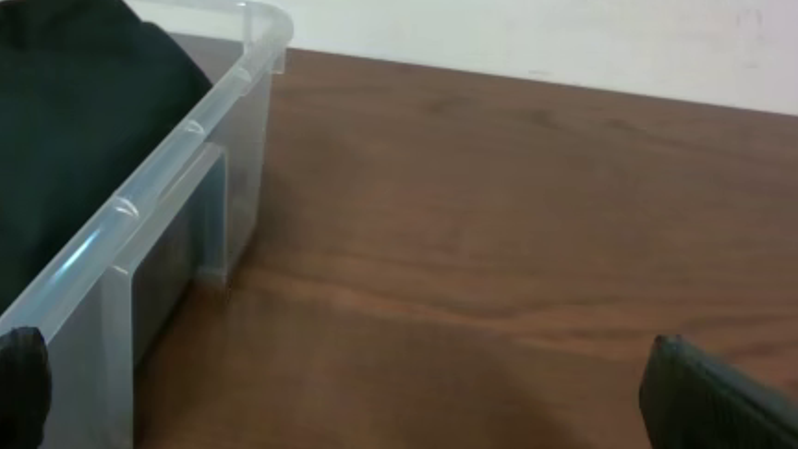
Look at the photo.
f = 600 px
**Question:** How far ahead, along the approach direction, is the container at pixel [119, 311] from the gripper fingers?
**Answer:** 3.5 in or so.

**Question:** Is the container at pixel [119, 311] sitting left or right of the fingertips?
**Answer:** That's left.

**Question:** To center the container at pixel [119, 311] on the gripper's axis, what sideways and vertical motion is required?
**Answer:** You'd move 3.0 in left and 2.3 in down.

